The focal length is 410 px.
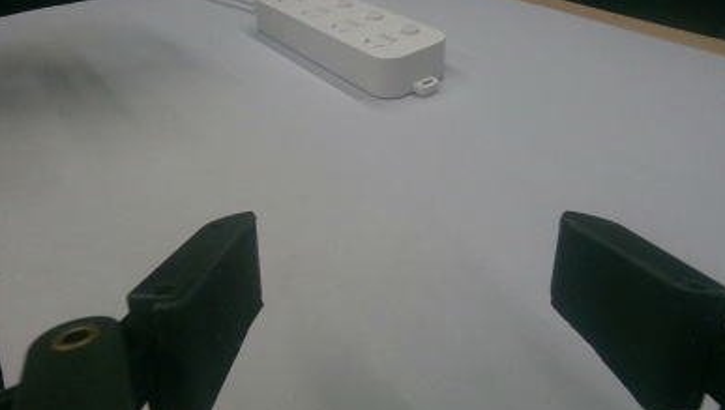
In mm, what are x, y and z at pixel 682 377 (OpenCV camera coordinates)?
(55, 30, 69)

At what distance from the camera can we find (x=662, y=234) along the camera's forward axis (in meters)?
0.196

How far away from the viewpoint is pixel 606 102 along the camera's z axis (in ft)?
0.945

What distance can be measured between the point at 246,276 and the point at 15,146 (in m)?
0.264

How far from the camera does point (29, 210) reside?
8.46 inches

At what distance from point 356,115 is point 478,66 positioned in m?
0.122

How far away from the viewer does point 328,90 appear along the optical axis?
1.003 feet

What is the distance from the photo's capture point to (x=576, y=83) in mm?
308

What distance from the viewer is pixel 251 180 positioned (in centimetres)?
23.1

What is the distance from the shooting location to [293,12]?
341 millimetres

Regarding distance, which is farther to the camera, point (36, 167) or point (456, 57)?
point (456, 57)

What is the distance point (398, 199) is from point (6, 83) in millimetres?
332

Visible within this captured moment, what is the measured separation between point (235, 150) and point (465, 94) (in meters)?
0.168

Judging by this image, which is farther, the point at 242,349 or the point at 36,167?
the point at 36,167

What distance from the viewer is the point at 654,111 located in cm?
27.9

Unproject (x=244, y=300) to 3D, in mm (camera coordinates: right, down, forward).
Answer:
(-25, 21, 87)

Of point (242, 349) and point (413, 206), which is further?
point (413, 206)

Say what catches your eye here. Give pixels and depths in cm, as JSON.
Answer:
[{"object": "power strip", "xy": [351, 36], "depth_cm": 30.2}]
